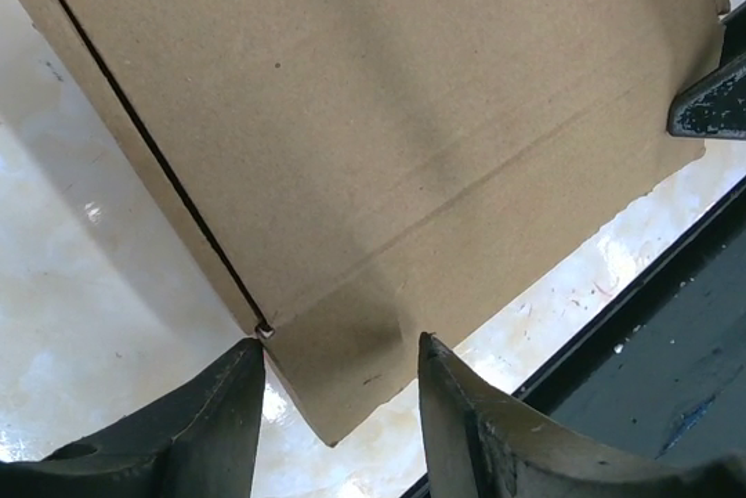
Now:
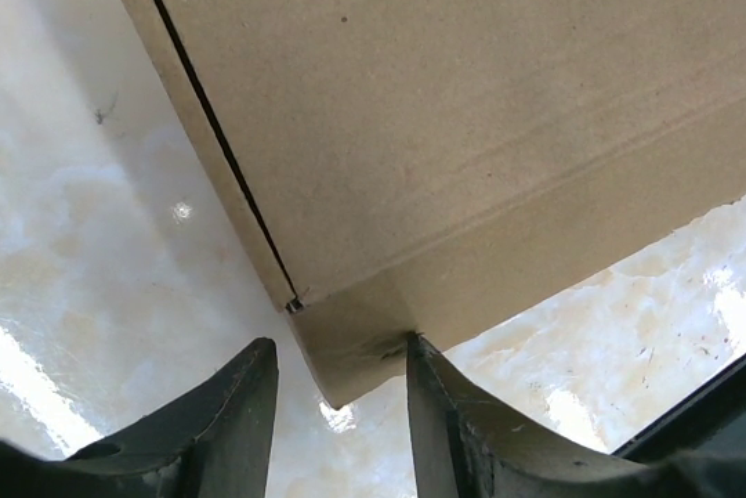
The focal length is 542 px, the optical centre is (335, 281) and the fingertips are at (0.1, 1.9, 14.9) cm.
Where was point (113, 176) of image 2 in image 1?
out of view
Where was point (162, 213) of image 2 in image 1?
[48, 202]
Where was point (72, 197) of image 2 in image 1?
out of view
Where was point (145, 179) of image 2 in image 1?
[28, 168]
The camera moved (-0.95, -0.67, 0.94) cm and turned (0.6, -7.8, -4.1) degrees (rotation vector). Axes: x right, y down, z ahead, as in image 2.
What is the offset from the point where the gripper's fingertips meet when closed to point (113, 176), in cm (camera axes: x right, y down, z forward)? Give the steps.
In image 1: out of view, so can't triangulate
Depth by eye ≈ 15.5 cm
Right of the camera = (x - centre x) * depth / focal length = (113 - 335) * 15.5 / 542 = -6.3 cm
Down from the camera = (y - centre y) * depth / focal length = (176 - 281) * 15.5 / 542 = -3.0 cm
Offset = (right, down, depth) - fingertips = (-6.3, -3.0, 15.5) - (0.1, 1.9, 14.9) = (-6.4, -4.9, 0.6) cm
Between the fingers? no
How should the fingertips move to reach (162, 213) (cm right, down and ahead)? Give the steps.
In image 1: (48, 202)
Lens distortion: small, but the parallax is too slight for a reliable depth
Depth by eye ≈ 15.9 cm
Right of the camera = (x - centre x) * depth / focal length = (162 - 335) * 15.9 / 542 = -5.1 cm
Down from the camera = (y - centre y) * depth / focal length = (213 - 281) * 15.9 / 542 = -2.0 cm
Offset = (right, down, depth) - fingertips = (-5.1, -2.0, 15.9) - (0.1, 1.9, 14.9) = (-5.2, -3.9, 1.0) cm
Between the fingers? no
